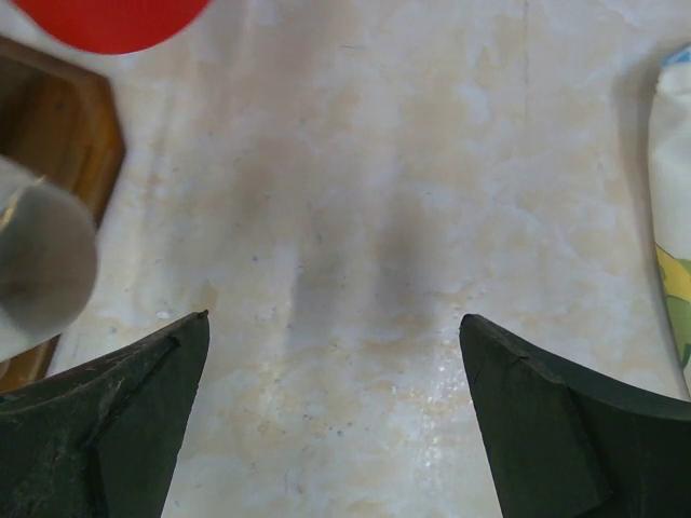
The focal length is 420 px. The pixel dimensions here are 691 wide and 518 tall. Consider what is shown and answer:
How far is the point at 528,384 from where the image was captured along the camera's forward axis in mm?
98

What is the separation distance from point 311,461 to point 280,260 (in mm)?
115

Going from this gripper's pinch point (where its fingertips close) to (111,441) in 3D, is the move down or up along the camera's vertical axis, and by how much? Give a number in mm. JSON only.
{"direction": "down", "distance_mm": 17}

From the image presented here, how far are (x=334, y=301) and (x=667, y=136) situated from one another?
0.596 feet

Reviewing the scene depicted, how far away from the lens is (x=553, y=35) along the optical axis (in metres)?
0.227

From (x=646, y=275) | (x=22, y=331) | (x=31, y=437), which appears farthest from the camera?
(x=646, y=275)

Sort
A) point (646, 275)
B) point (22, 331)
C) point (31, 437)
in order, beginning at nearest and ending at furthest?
1. point (31, 437)
2. point (22, 331)
3. point (646, 275)

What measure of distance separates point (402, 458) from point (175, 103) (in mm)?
239

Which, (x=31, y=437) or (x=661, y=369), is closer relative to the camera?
(x=31, y=437)

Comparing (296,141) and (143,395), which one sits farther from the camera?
(296,141)

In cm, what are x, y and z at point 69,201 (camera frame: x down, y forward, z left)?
(-2.0, 13.5, 8.9)

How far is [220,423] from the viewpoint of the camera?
241mm

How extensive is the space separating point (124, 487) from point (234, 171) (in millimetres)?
179

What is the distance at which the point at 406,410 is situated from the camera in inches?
9.24

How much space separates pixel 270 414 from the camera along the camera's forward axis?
23.9 centimetres

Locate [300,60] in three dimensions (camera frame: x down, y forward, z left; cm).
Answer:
(-11.3, 23.6, 2.5)

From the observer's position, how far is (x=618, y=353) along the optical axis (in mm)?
227

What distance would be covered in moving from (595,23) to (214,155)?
0.725 ft

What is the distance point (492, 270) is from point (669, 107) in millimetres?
109

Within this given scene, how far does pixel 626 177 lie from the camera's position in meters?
0.226

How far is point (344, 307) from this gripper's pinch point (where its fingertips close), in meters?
0.087

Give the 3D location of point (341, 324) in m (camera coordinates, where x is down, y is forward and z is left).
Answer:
(0.034, 0.236, 0.002)

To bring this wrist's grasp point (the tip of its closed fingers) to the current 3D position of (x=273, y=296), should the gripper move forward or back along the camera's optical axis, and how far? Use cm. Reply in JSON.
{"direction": "forward", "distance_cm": 8.9}

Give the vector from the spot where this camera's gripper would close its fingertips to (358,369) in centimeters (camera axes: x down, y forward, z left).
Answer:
(4.0, 8.7, -1.1)

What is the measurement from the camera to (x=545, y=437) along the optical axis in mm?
90

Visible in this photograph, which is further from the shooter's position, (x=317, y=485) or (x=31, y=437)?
(x=317, y=485)

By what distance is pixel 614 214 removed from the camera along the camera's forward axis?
0.743 ft
